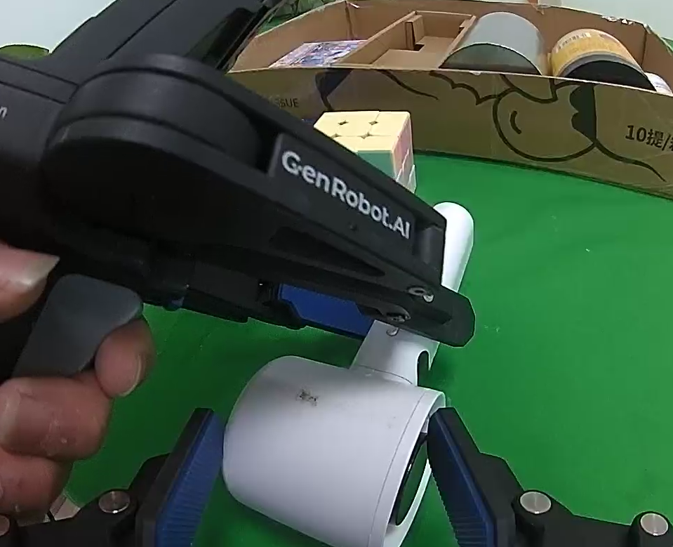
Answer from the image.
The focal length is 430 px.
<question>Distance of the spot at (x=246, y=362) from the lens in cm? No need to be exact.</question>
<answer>20 cm</answer>
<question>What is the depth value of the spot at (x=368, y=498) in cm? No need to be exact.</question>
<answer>10 cm</answer>
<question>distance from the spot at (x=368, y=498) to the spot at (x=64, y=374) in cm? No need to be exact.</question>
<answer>8 cm</answer>
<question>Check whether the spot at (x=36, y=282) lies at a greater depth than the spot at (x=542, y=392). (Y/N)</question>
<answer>N</answer>
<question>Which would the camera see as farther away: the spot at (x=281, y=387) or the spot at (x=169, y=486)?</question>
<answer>the spot at (x=281, y=387)</answer>
